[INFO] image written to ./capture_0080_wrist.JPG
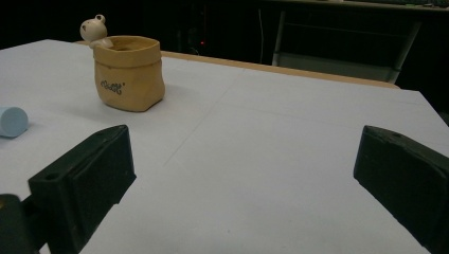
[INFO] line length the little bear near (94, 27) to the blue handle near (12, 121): 129 millimetres.
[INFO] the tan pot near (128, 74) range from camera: 260 millimetres.
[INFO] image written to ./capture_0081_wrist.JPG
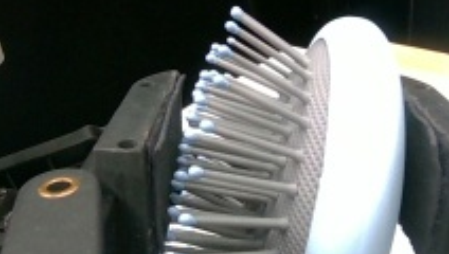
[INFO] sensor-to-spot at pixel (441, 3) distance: 1408 millimetres.
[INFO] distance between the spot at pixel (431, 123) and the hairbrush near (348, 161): 18 millimetres.
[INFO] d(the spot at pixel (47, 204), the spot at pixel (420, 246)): 63 millimetres.
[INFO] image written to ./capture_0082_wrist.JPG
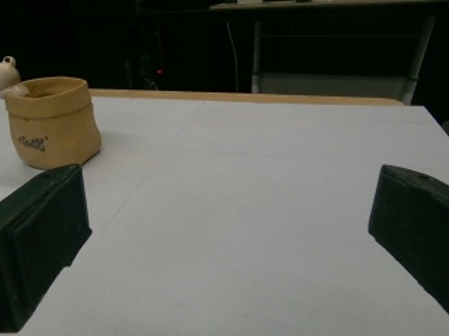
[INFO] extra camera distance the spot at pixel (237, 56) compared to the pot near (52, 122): 1401 millimetres.
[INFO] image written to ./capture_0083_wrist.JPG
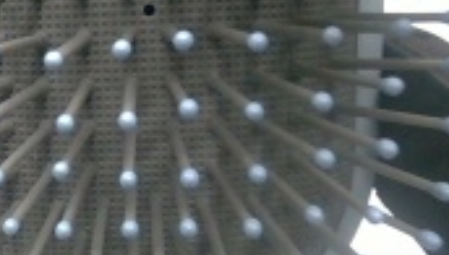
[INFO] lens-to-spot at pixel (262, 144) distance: 97 millimetres.
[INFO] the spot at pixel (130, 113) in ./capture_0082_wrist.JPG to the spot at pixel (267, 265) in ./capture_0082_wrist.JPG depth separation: 228 millimetres.
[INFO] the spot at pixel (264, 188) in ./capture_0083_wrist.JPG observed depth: 98 millimetres.
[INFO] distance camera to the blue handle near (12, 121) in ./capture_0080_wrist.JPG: 231 millimetres.
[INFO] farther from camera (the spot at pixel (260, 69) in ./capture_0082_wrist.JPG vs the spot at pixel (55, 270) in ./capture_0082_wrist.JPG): The spot at pixel (260, 69) in ./capture_0082_wrist.JPG.
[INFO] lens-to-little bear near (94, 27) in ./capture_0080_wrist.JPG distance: 250 millimetres.
